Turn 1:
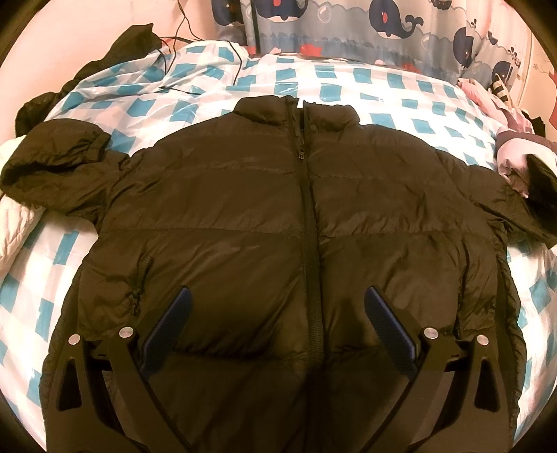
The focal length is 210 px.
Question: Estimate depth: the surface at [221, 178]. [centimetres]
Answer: 25 centimetres.

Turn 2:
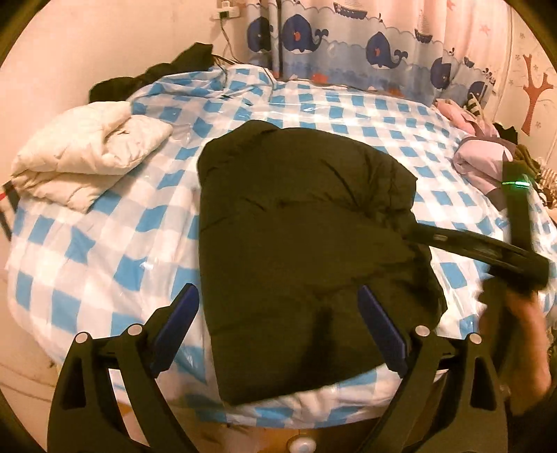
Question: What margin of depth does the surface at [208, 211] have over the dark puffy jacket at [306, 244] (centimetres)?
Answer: 6 centimetres.

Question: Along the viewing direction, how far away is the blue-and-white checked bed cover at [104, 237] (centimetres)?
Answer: 28 centimetres.

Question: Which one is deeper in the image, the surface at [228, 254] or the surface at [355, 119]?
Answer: The surface at [355, 119].

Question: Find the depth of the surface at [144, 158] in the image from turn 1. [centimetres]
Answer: 27 centimetres.

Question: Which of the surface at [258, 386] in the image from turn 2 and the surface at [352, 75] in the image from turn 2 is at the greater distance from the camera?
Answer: The surface at [352, 75] in the image from turn 2.

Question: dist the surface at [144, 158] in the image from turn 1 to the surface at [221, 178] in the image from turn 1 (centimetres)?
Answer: 15 centimetres.

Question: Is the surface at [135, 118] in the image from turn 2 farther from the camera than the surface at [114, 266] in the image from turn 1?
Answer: Yes.

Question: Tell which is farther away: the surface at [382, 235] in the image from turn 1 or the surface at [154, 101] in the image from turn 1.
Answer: The surface at [154, 101] in the image from turn 1.

